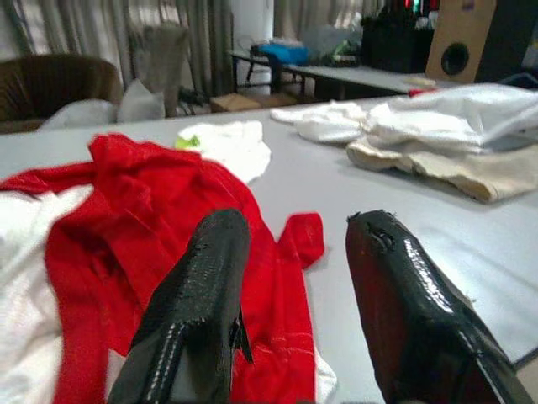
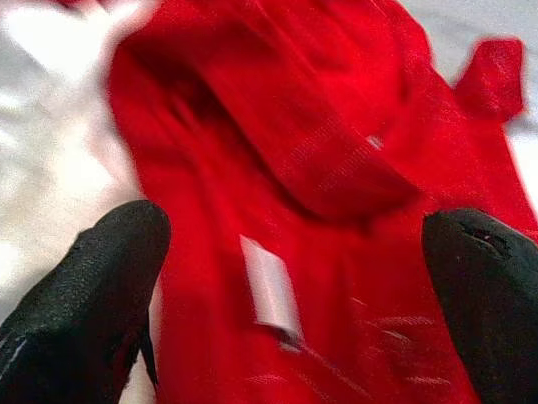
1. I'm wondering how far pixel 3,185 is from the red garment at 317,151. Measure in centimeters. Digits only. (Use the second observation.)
13.5
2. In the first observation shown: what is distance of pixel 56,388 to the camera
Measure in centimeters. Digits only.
17.8
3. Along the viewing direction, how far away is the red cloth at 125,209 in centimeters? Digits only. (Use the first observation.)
24.7
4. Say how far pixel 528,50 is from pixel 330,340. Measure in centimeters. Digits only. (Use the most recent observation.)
26.5
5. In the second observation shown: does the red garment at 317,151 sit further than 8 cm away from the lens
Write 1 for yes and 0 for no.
1
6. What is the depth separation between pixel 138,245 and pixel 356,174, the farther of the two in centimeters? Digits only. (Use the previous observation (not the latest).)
25.7
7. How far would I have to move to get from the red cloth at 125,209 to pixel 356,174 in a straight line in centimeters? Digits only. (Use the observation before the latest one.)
33.7
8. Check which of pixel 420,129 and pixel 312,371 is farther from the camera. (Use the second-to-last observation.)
pixel 420,129
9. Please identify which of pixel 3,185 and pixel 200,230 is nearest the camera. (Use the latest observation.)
pixel 200,230
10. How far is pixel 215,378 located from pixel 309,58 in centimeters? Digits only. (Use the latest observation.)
13.6
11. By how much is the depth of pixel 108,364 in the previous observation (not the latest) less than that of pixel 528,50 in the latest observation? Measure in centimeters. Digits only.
9.2
